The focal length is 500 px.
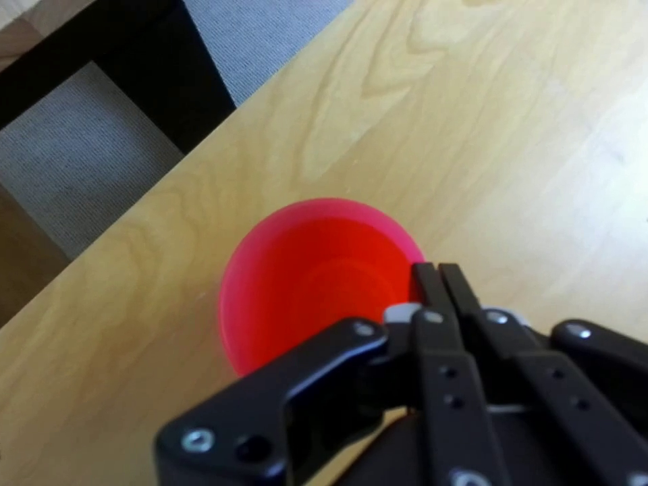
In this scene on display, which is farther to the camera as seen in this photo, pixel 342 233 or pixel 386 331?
pixel 342 233

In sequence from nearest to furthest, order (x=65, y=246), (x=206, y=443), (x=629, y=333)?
(x=206, y=443), (x=629, y=333), (x=65, y=246)

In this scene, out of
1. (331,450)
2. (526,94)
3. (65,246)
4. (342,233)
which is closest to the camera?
(331,450)

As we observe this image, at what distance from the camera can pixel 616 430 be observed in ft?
0.252

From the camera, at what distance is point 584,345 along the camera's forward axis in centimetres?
11.2

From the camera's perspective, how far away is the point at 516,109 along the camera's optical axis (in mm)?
294

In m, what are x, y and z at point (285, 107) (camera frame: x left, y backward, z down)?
(0.023, -0.301, -0.082)

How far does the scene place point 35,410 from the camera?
28.3 centimetres

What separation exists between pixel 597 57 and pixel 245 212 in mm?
233

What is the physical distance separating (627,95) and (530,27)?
7.1 centimetres

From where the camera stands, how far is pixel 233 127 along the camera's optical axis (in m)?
0.300

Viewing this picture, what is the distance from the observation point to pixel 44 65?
403 millimetres

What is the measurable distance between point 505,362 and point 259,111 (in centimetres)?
23.6

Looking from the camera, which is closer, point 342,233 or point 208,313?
point 342,233

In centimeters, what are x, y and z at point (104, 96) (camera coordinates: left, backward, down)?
(49.7, -114.6, -33.1)

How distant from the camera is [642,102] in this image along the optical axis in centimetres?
29.0

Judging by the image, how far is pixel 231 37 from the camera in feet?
3.796

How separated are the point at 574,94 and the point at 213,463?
299 mm

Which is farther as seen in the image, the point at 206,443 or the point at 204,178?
the point at 204,178

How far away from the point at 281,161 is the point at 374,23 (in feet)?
0.341

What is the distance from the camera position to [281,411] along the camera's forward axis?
0.093 metres

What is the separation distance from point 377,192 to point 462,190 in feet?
0.165

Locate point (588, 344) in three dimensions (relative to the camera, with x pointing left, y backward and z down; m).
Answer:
(-0.061, -0.112, 0.024)
